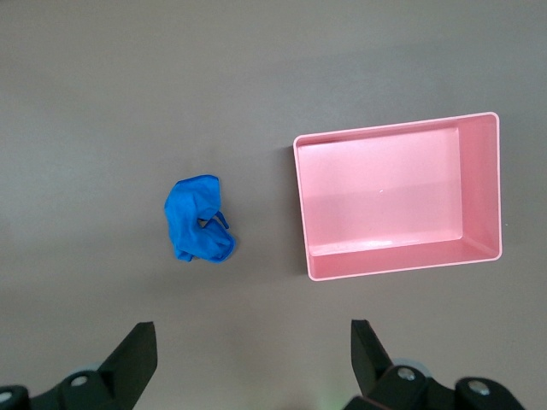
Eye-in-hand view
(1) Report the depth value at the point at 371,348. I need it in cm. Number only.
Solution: 12.2
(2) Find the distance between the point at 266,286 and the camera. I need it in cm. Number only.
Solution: 66.3
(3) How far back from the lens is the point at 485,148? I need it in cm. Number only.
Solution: 54.6
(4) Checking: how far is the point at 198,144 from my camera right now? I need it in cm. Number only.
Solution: 62.1
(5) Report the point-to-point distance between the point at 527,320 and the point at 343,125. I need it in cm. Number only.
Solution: 54.4
